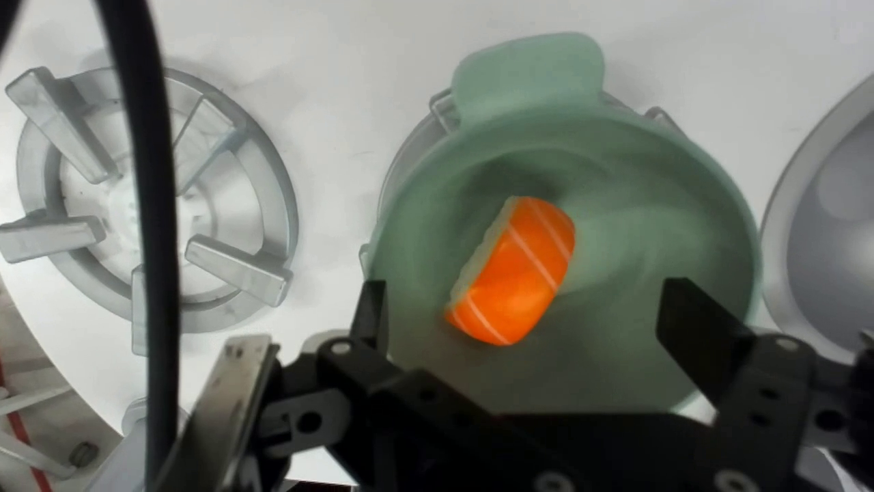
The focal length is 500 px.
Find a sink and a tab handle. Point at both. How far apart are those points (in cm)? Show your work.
Sink: at (833, 225), depth ≈ 21.9 cm
Tab handle: at (529, 78), depth ≈ 12.4 cm
Gap across the image ≈ 15.4 cm
Depth gap = 21.9 − 12.4 = 9.5 cm
Straight-line distance = √(gap across the image² + depth gap²) = √(15.4² + 9.5²) = 18.1 cm
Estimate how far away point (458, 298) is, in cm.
17.6
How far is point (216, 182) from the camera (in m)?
0.226
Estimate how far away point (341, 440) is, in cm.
11.4
